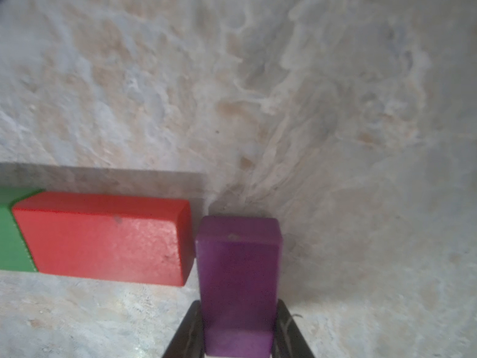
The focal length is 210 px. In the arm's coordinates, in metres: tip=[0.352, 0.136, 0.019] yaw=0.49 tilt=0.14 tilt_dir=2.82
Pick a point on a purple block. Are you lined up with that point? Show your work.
Purple block: at (237, 243)
Where the gripper would land: (238, 306)
Gap right in the picture ~ 0.001 m
Gap up in the picture ~ 0.040 m
Picture right, in the arm's axes = (cos(yaw), sin(yaw)) = (cos(0.49), sin(0.49)) = (0.882, 0.471)
Picture up, in the arm's axes = (-sin(yaw), cos(yaw)) = (-0.471, 0.882)
Move = gap right * picture right + gap up * picture up = 0.001 * (0.882, 0.471) + 0.040 * (-0.471, 0.882) = (-0.018, 0.036) m
New position = tip + move = (0.352, 0.136) + (-0.018, 0.036) = (0.334, 0.172) m
Length of the move = sqrt((-0.018)**2 + 0.036**2) = 0.040 m
Lined up (within 0.02 m)? 0.040 >= 0.02, so no
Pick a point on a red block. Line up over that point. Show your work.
Red block: at (98, 236)
Where the gripper would land: (238, 306)
Gap right in the picture ~ -0.051 m
Gap up in the picture ~ 0.038 m
Picture right, in the arm's axes = (cos(yaw), sin(yaw)) = (cos(0.49), sin(0.49)) = (0.882, 0.471)
Picture up, in the arm's axes = (-sin(yaw), cos(yaw)) = (-0.471, 0.882)
Move = gap right * picture right + gap up * picture up = -0.051 * (0.882, 0.471) + 0.038 * (-0.471, 0.882) = (-0.063, 0.009) m
New position = tip + move = (0.352, 0.136) + (-0.063, 0.009) = (0.289, 0.145) m
Length of the move = sqrt((-0.063)**2 + 0.009**2) = 0.064 m
Lined up before moving (within 0.02 m)? 0.064 >= 0.02, so no
